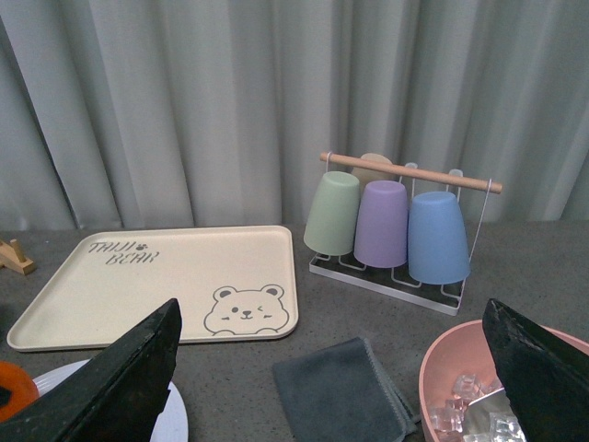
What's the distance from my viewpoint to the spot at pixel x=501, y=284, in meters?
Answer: I'd say 0.574m.
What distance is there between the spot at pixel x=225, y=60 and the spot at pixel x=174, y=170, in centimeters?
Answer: I'd say 22.0cm.
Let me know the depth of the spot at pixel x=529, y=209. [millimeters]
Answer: 759mm from the camera.
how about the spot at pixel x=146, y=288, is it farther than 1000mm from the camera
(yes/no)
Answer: no
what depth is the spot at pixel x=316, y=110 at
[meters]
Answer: It's 0.635m away.
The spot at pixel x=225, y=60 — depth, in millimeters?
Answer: I'd estimate 569mm.
